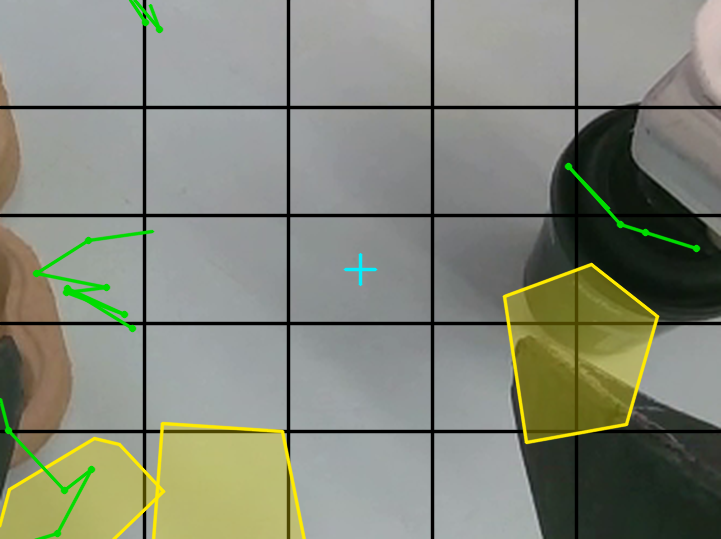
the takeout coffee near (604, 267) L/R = right
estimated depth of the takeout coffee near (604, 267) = 308 mm
